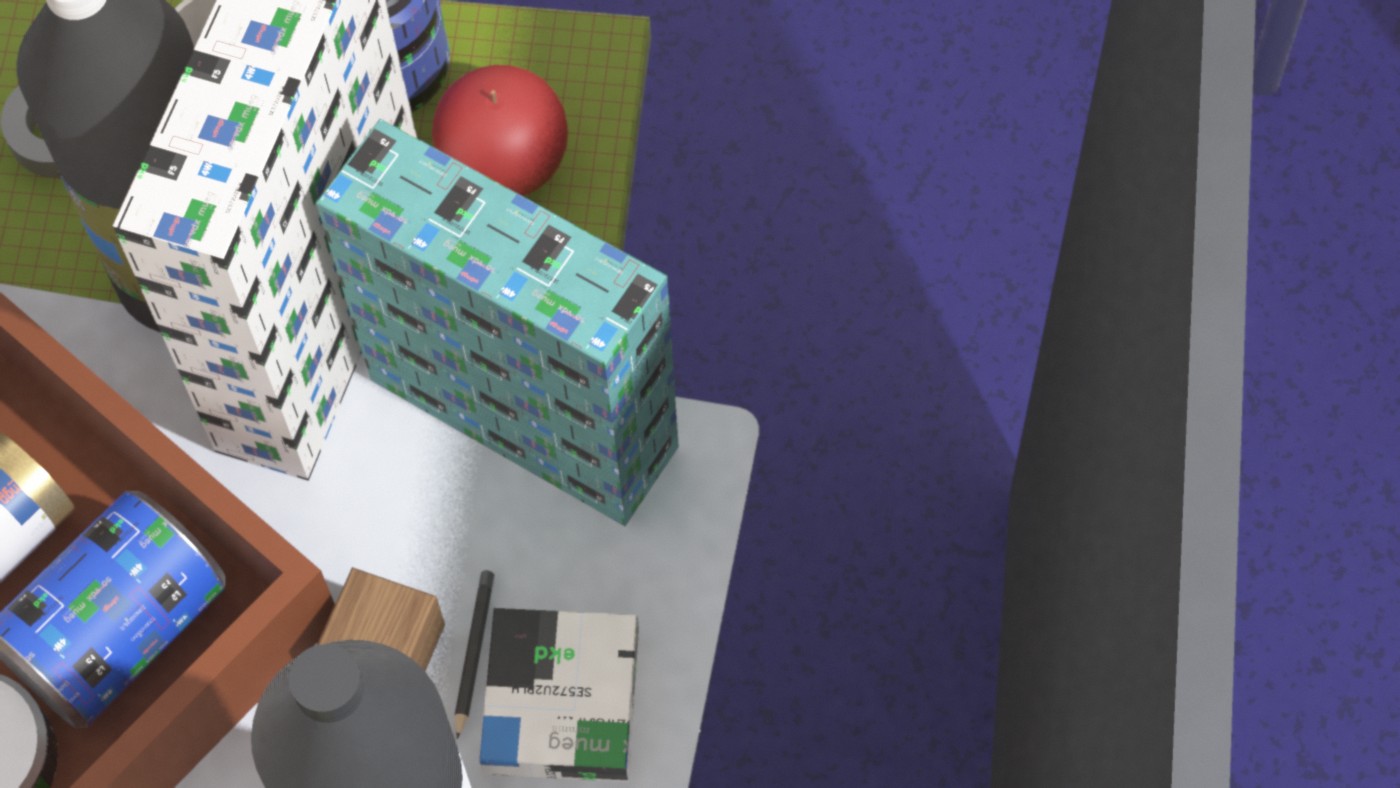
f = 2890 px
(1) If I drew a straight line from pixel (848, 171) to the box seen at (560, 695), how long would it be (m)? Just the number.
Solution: 1.0
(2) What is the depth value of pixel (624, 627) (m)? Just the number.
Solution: 1.5
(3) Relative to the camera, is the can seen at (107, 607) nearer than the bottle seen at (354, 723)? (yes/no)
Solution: No.
